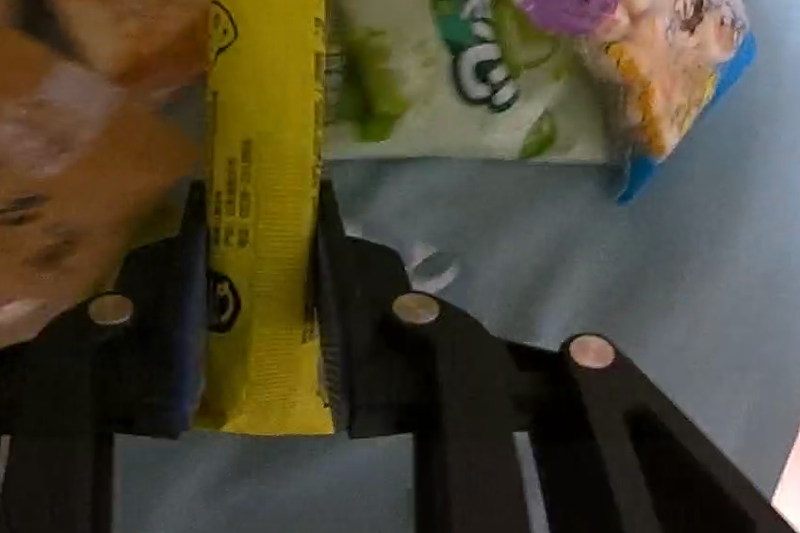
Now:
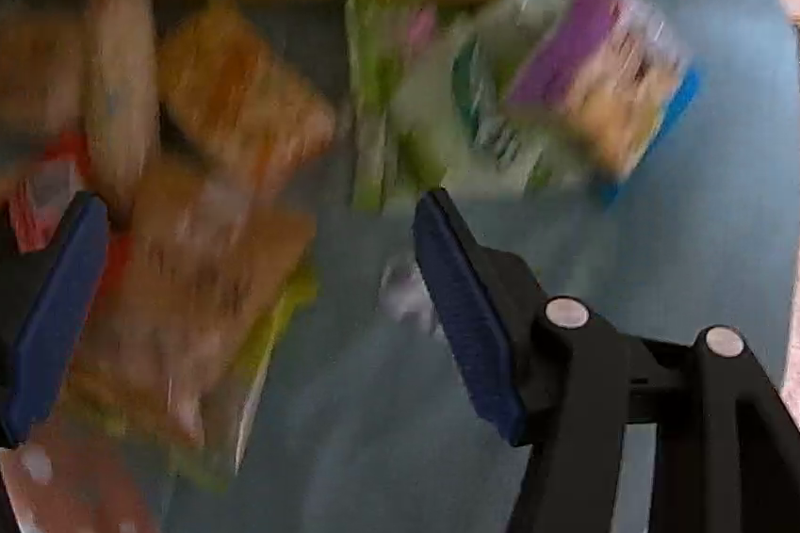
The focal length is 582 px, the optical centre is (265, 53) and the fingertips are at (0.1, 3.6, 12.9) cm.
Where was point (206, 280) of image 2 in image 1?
[27, 208]
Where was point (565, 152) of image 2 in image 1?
[581, 110]
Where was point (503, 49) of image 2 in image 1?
out of view
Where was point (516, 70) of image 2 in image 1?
out of view
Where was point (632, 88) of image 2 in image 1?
[685, 36]
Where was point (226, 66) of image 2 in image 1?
out of view
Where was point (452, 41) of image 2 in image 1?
out of view
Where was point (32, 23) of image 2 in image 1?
out of view
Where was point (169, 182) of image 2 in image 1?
[4, 60]
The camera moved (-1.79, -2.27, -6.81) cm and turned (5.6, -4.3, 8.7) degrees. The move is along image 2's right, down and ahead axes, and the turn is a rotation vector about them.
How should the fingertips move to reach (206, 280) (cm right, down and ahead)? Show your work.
In image 1: (27, 208)
Lens distortion: too large to triangulate
Depth by eye: about 18.3 cm
Right of the camera: about -2.0 cm
Down from the camera: about 7.6 cm
Offset = (right, down, depth) - fingertips = (-2.0, 7.6, 18.3) - (0.1, 3.6, 12.9) = (-2.1, 4.0, 5.4) cm
Would closing now pinch that exact spot? no
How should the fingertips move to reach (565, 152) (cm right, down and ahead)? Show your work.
In image 1: (581, 110)
Lens distortion: too large to triangulate
Depth by eye: about 19.7 cm
Right of the camera: about 11.4 cm
Down from the camera: about 3.7 cm
Offset = (right, down, depth) - fingertips = (11.4, 3.7, 19.7) - (0.1, 3.6, 12.9) = (11.3, 0.1, 6.8) cm
Would closing now pinch that exact spot? no
